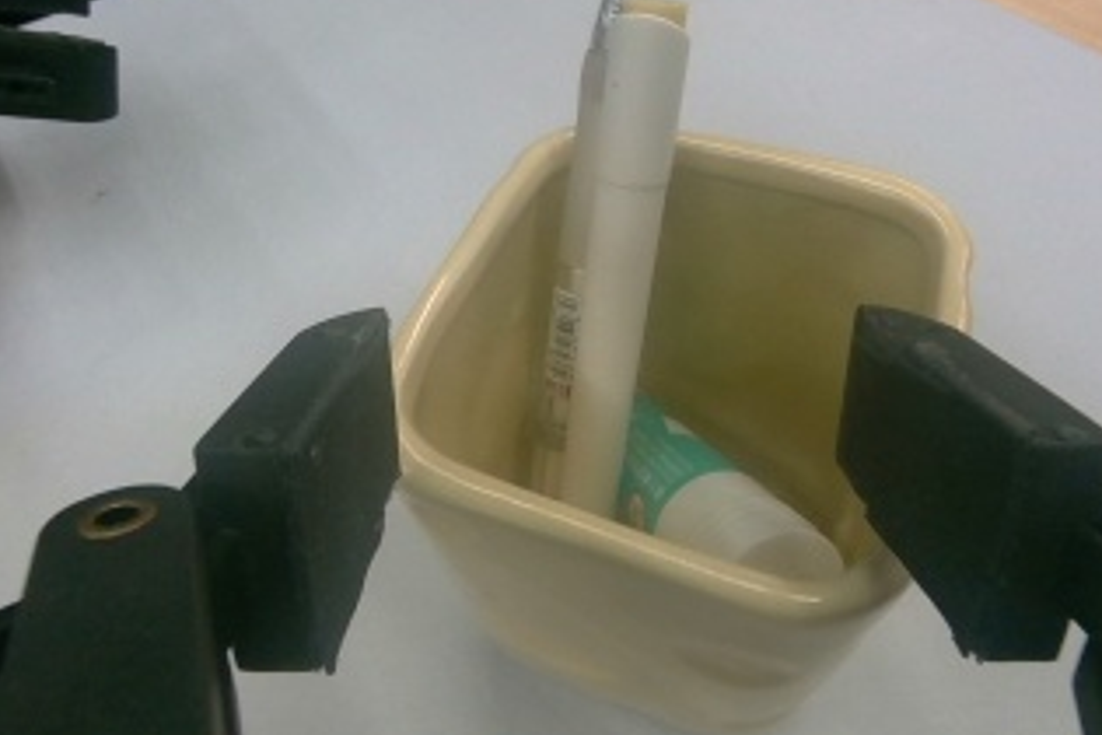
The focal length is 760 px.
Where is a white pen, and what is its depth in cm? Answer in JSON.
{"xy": [613, 264], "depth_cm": 14.3}
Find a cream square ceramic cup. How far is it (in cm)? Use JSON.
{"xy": [701, 456], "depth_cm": 15.4}
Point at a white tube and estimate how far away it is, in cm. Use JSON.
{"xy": [711, 502], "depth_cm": 14.0}
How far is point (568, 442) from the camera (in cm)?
15.6
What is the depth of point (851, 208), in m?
0.135
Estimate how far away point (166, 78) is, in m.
0.341
